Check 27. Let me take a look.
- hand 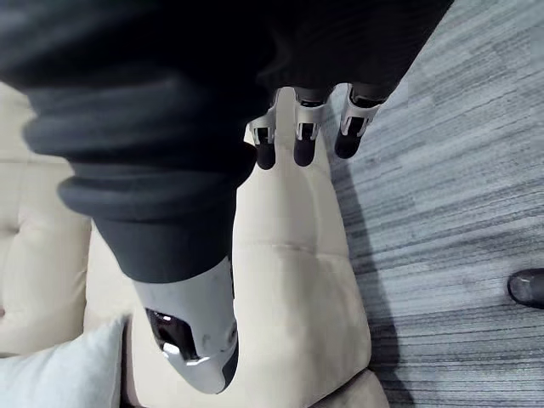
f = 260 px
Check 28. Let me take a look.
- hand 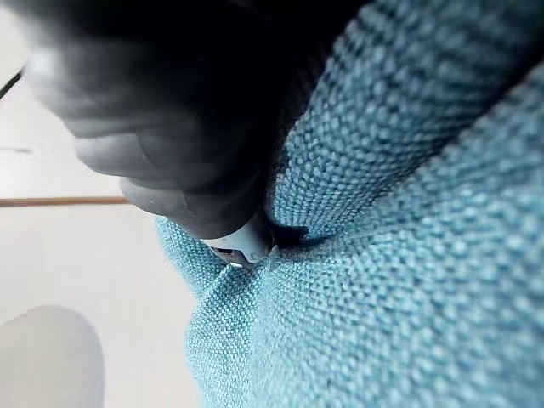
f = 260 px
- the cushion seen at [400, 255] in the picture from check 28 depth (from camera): 1.7 inches.
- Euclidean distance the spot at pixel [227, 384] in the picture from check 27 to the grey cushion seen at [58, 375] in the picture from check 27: 23.4 inches.
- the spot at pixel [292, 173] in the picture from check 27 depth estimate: 20.5 inches.
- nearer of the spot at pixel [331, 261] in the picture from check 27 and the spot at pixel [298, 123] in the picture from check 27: The spot at pixel [298, 123] in the picture from check 27.
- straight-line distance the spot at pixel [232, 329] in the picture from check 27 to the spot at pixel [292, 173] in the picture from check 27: 18.2 inches.
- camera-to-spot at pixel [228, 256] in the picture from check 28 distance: 3.6 inches.
